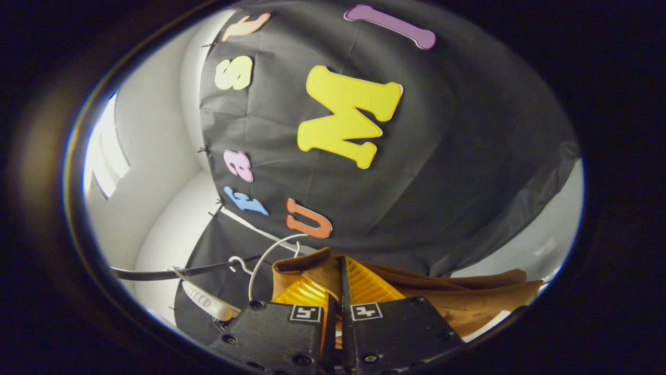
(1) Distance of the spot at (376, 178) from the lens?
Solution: The depth is 57.9cm.
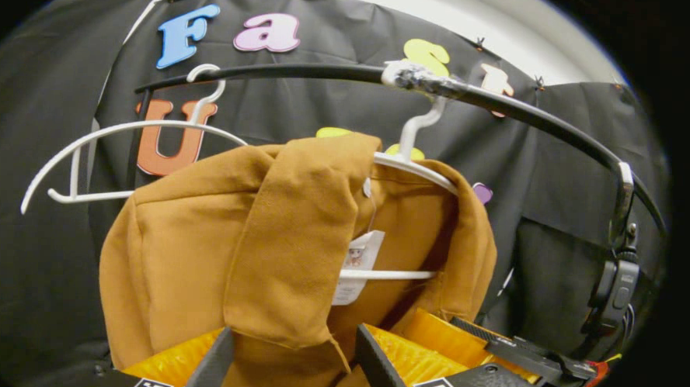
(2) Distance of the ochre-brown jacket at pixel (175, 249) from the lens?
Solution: The depth is 9.9cm.
